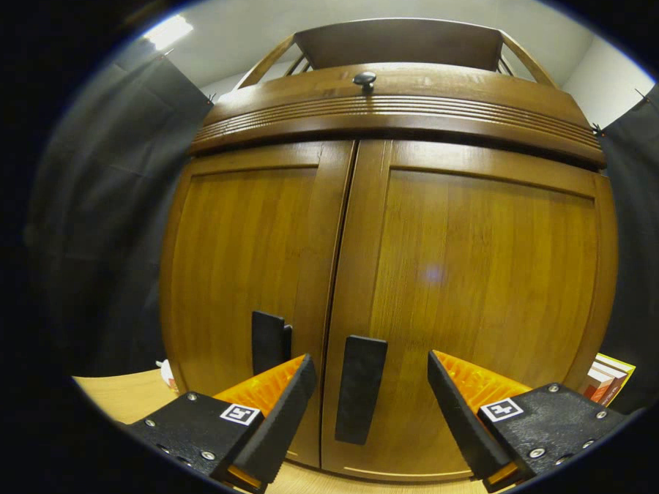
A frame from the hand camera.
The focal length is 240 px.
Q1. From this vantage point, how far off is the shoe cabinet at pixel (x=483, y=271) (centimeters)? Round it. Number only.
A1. 16

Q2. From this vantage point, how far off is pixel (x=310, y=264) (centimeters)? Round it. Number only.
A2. 22

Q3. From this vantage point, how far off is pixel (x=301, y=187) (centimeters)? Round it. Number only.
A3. 23

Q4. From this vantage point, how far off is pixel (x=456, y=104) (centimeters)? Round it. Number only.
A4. 18

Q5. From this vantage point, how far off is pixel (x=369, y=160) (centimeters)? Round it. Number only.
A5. 21

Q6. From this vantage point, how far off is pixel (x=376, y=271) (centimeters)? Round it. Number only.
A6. 20

